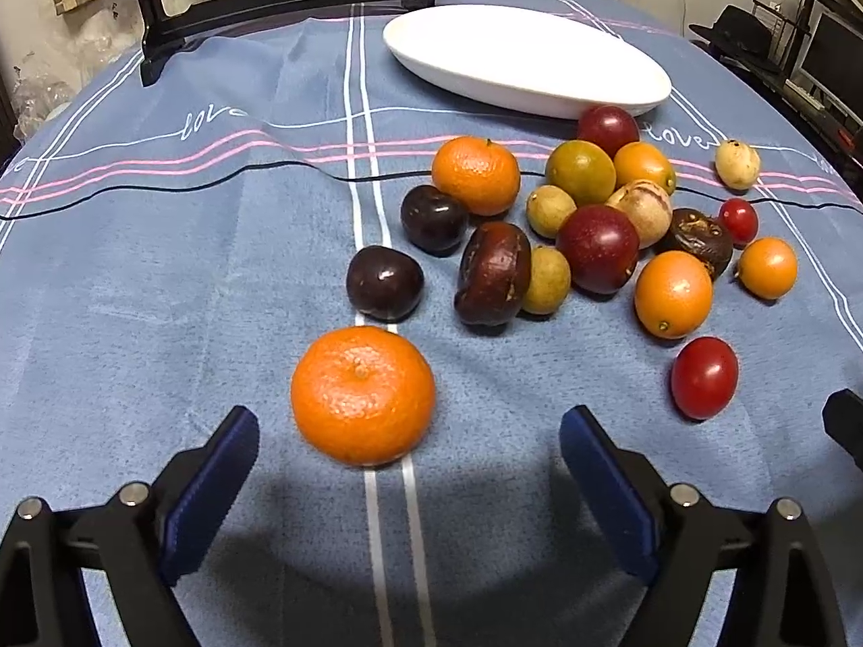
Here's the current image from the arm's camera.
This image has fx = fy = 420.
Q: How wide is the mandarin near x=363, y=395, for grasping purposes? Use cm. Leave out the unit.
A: 4.4
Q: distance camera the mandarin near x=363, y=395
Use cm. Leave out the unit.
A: 11.4
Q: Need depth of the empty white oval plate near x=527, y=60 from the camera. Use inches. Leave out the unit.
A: 13.0
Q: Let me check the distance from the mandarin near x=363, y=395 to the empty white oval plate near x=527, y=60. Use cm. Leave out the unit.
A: 35.2
